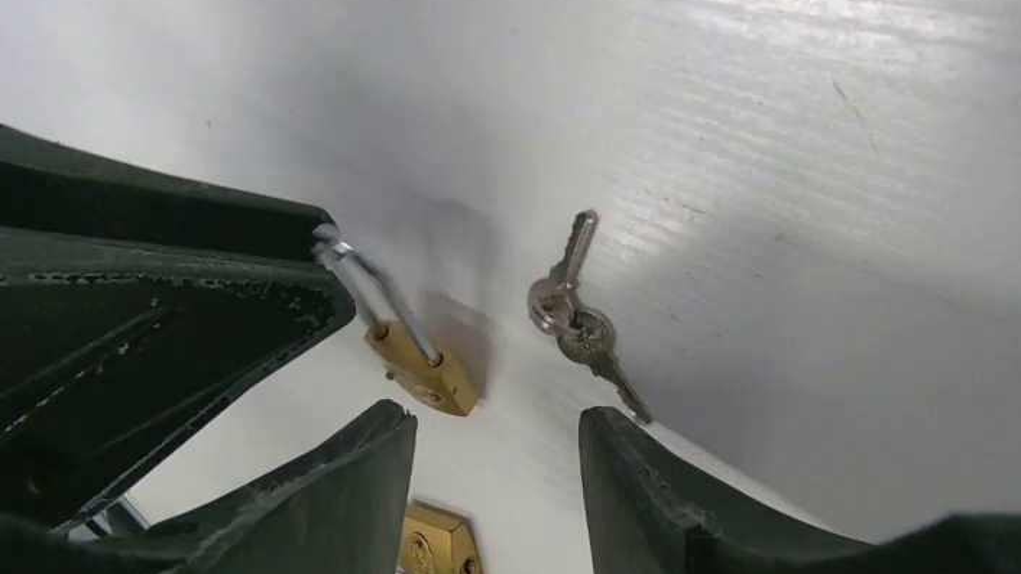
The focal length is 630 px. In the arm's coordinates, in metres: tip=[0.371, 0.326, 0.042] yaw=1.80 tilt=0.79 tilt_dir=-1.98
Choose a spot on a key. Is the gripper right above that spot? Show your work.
Key: pixel (587, 347)
Where the gripper would land: (565, 364)
Offset right in the image ~ 0.008 m
Offset up in the image ~ 0.007 m
Image right, in the arm's axes = (cos(yaw), sin(yaw)) = (cos(1.80), sin(1.80)) = (-0.227, 0.974)
Image up, in the arm's axes = (-sin(yaw), cos(yaw)) = (-0.974, -0.227)
Move = offset right * image right + offset up * image up = 0.008 * (-0.227, 0.974) + 0.007 * (-0.974, -0.227) = (-0.009, 0.006) m
Goal = tip + move = (0.371, 0.326) + (-0.009, 0.006) = (0.362, 0.332) m
Distance to move = sqrt((-0.009)**2 + 0.006**2) = 0.011 m
Lined up (within 0.02 m)? 0.011 < 0.02, so yes
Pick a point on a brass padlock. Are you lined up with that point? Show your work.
Brass padlock: pixel (425, 369)
Where the gripper would land: (565, 364)
Offset right in the image ~ -0.040 m
Offset up in the image ~ -0.010 m
Image right, in the arm's axes = (cos(yaw), sin(yaw)) = (cos(1.80), sin(1.80)) = (-0.227, 0.974)
Image up, in the arm's axes = (-sin(yaw), cos(yaw)) = (-0.974, -0.227)
Move = offset right * image right + offset up * image up = -0.040 * (-0.227, 0.974) + (-0.010) * (-0.974, -0.227) = (0.019, -0.037) m
Goal = tip + move = (0.371, 0.326) + (0.019, -0.037) = (0.390, 0.289) m
Distance to move = sqrt(0.019**2 + (-0.037)**2) = 0.042 m
Lined up (within 0.02 m)? 0.042 >= 0.02, so no
